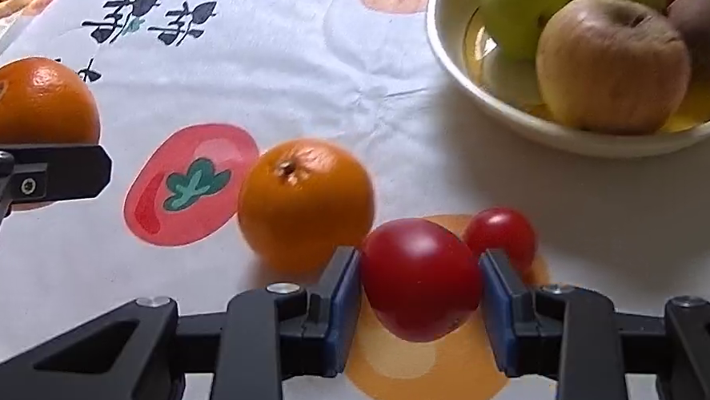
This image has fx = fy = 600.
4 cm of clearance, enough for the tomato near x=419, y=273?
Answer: yep
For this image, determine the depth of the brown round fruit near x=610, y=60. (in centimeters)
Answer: 24.8 cm
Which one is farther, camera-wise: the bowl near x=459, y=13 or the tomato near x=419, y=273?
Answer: the bowl
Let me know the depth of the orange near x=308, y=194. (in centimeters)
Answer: 24.1 cm
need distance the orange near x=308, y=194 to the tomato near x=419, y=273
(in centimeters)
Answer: 11.7 cm
